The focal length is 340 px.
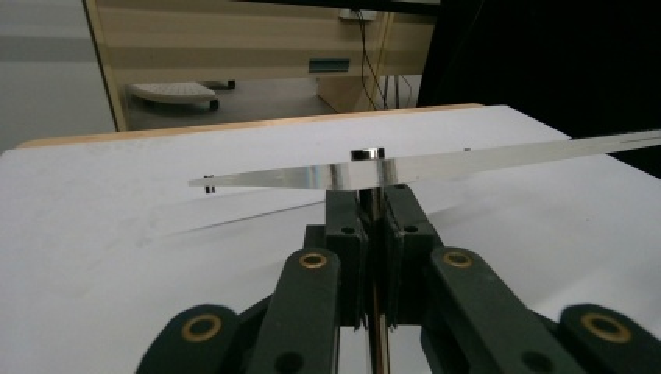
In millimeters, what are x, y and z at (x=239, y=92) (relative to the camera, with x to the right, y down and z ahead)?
(-562, -583, 2079)

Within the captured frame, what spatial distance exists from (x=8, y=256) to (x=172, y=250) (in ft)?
0.369

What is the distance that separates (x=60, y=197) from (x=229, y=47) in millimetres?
1167

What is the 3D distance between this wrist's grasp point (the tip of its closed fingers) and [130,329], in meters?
0.192

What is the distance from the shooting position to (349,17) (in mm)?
1463

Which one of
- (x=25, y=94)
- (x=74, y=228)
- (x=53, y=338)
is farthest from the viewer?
(x=25, y=94)

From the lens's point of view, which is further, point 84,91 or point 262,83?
point 262,83

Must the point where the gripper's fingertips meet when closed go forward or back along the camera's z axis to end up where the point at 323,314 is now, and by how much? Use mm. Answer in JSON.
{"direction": "back", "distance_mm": 56}

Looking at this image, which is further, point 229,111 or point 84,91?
point 229,111

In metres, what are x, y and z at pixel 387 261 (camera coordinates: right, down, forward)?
(0.014, 0.018, 0.085)

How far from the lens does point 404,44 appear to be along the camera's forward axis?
1639 millimetres

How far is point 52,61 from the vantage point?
1060 millimetres

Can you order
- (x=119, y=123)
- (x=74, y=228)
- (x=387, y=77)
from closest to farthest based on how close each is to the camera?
1. (x=74, y=228)
2. (x=119, y=123)
3. (x=387, y=77)

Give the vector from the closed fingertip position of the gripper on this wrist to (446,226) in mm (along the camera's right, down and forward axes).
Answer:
(108, 32, 230)

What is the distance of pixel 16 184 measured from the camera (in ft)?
1.021

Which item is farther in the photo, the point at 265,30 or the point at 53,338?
the point at 265,30

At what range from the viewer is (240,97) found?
2026mm

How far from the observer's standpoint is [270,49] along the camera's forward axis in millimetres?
1395

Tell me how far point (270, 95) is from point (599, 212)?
1942 millimetres

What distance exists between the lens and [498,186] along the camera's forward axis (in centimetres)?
42.4

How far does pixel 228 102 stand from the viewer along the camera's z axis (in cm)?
194.3

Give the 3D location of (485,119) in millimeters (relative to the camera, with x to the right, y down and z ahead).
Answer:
(280, -124, 610)

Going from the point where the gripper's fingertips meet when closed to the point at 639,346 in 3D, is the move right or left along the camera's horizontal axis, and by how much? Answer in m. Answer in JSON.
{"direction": "right", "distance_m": 0.037}

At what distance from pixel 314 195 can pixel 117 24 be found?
116.4 cm

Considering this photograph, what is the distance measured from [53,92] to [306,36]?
93.1 cm

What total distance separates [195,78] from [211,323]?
1.440 meters

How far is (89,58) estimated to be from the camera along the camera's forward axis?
1.114 meters
